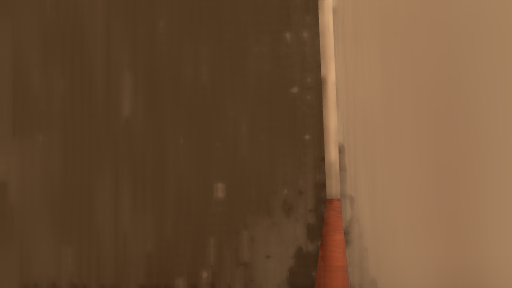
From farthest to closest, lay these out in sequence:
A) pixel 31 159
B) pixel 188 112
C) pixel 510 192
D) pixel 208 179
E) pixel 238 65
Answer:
pixel 238 65, pixel 208 179, pixel 188 112, pixel 31 159, pixel 510 192

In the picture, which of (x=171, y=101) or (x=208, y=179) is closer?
(x=171, y=101)

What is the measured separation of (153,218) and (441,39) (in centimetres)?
13.3

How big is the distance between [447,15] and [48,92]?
10.1cm

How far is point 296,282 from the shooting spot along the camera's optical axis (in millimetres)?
790

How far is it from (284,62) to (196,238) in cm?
54.1

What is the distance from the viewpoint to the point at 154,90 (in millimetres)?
197

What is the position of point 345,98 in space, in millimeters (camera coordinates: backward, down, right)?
(-891, -89, 175)

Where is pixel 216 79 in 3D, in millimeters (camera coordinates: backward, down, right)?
(-303, -43, -26)

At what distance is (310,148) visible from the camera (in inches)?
56.21

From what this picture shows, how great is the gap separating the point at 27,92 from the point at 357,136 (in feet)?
1.347

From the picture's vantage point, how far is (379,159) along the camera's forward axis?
25.6cm

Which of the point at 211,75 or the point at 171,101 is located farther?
the point at 211,75

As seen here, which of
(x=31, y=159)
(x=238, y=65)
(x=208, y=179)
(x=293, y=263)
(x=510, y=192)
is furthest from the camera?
(x=293, y=263)

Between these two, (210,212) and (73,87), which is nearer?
(73,87)

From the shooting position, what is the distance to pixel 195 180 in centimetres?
24.8

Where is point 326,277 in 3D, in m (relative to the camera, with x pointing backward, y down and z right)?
(-1.405, 0.412, 0.218)

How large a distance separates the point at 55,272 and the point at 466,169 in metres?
0.105

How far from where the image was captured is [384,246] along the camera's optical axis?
0.249 metres

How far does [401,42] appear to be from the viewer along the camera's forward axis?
15.9cm

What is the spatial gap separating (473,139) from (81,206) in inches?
4.27

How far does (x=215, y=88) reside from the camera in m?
0.299

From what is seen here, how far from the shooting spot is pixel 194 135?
0.250m
